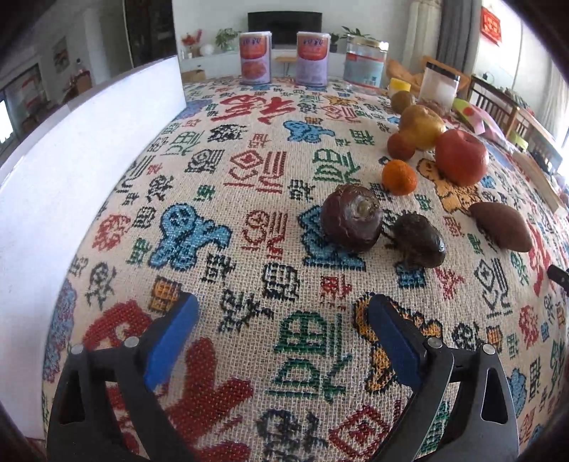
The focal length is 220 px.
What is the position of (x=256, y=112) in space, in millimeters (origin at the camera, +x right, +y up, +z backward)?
(-35, 172, -272)

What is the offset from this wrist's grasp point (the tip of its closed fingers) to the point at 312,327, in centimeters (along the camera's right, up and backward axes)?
(1.7, -1.4, 2.2)

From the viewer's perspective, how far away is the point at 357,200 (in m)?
0.13

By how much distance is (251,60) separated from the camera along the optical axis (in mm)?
329

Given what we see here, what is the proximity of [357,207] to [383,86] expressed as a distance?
0.41 m

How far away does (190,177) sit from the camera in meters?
0.18

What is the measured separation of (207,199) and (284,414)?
6.11 inches

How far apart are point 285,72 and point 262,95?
241.3cm

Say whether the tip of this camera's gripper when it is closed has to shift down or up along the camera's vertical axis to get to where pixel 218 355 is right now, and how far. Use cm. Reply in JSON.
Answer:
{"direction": "down", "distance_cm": 2.7}

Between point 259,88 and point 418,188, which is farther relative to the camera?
point 259,88

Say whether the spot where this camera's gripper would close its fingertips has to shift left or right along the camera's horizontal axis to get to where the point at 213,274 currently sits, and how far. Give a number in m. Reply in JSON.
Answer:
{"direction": "left", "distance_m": 0.040}

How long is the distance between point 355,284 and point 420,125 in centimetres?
20.9

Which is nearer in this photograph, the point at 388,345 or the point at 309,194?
the point at 388,345

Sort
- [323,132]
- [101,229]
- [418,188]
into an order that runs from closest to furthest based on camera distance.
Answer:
[101,229] < [418,188] < [323,132]

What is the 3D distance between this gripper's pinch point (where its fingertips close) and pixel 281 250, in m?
0.03

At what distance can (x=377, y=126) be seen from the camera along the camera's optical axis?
0.25m

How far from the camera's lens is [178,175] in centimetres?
18.6

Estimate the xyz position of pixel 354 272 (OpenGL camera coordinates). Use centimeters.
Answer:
(4.5, -2.3, -12.7)

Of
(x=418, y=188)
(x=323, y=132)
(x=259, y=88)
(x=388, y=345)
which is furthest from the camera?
(x=259, y=88)

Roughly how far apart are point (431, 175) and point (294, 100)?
23.9 centimetres

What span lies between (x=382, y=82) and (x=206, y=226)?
17.96 inches

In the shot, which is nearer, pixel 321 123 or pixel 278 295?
pixel 278 295

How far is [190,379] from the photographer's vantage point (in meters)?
0.09

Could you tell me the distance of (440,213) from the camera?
158mm

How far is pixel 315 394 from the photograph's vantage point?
86mm

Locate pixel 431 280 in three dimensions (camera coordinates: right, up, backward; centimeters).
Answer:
(10.0, -3.0, -12.0)

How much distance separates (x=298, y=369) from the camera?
0.10m
